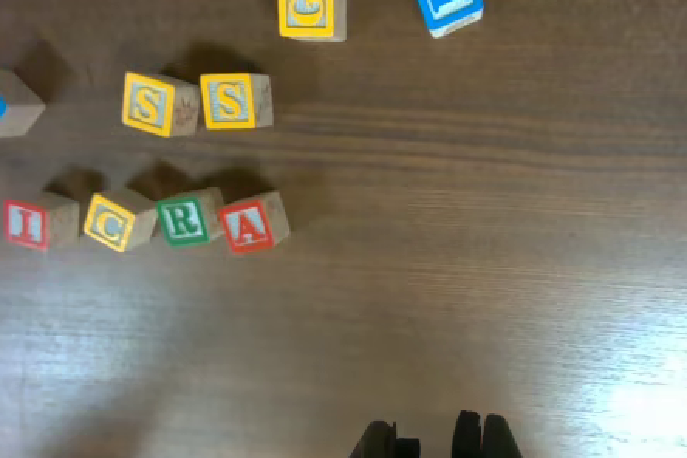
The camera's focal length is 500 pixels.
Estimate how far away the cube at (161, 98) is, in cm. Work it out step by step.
Actual size: about 3.4 cm
Endpoints: (157, 134), (164, 76)
Size in pixels = sqrt((164 - 157)^2 + (134 - 76)^2) = 58 px
Depth = focal length * actual size / size in pixels = 500 * 3.4 / 58 = 29.3 cm
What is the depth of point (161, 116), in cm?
29.6
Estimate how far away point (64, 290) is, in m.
0.38
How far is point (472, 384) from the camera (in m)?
0.36
